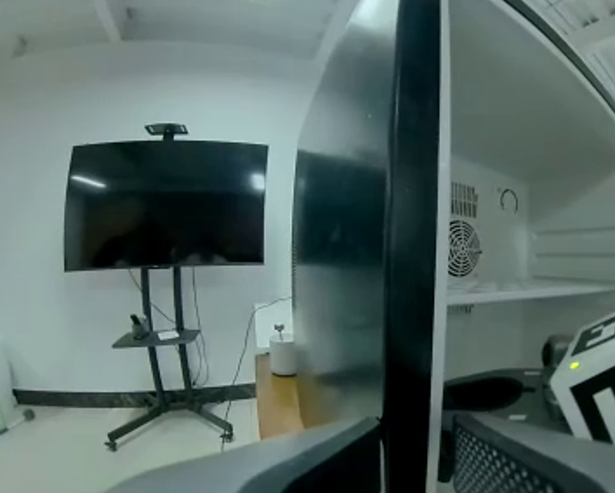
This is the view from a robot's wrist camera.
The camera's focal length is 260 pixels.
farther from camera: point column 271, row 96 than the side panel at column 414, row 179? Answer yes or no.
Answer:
Yes.
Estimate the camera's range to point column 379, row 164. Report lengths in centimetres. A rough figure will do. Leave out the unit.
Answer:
11
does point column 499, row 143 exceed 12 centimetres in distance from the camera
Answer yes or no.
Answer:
Yes.
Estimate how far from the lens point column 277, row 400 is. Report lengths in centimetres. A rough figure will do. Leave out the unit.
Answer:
52
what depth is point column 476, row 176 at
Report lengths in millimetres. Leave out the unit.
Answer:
344
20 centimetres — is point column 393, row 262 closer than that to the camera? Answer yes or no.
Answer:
Yes.
